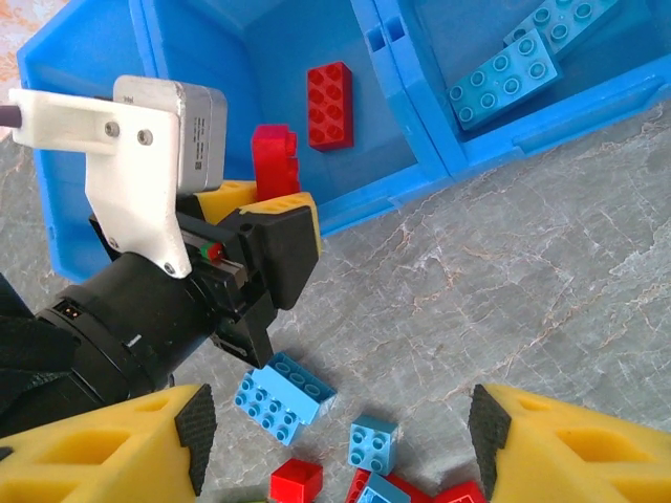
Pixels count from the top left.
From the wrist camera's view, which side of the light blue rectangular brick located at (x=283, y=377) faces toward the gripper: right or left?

right

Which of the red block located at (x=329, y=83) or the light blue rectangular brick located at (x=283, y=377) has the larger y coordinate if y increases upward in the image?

the red block

